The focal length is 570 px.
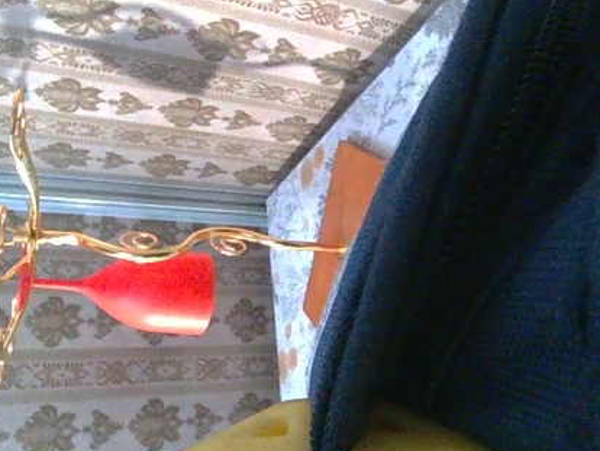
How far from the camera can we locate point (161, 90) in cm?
64.0

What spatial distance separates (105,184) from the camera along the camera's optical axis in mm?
826

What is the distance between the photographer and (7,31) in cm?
53.3

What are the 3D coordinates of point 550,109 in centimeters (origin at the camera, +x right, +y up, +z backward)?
(3.9, 1.8, -8.7)

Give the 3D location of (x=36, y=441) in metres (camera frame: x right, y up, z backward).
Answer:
(-0.326, -0.268, -0.712)

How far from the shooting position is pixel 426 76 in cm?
51.5

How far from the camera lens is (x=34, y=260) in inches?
19.16

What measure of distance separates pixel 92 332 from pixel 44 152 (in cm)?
24.9

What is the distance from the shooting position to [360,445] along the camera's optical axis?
0.074m

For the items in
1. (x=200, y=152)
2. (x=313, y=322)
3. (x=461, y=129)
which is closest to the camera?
(x=461, y=129)

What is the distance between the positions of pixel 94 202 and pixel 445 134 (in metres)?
0.804

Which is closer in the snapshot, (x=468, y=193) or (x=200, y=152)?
(x=468, y=193)

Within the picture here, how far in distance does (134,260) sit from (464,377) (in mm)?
451

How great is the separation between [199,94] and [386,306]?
0.614 metres

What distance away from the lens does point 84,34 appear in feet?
1.788

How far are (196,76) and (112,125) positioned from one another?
0.482ft

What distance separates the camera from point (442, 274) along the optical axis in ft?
0.286

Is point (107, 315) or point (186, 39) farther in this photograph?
point (107, 315)

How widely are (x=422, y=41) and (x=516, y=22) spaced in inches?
18.41

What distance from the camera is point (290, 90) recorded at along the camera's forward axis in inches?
26.00

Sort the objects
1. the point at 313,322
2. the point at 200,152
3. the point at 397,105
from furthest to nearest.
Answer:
the point at 200,152
the point at 313,322
the point at 397,105

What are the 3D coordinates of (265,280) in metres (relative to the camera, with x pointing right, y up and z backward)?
(-0.054, -0.088, -0.911)
